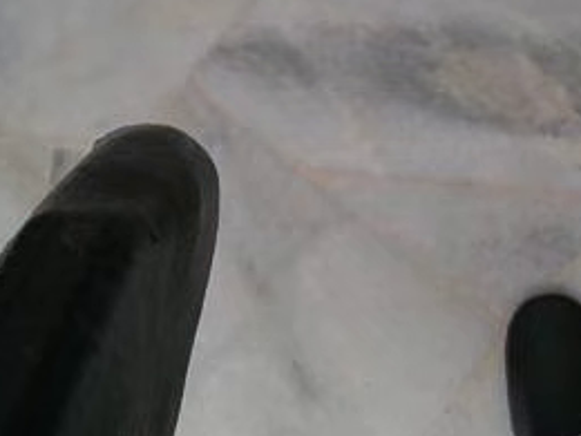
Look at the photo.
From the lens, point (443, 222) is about 65.7 centimetres away.
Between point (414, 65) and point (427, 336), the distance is 19.8 centimetres.
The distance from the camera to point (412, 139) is 66.5 centimetres.
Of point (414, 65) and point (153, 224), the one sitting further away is point (414, 65).
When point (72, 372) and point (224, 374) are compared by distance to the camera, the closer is point (72, 372).
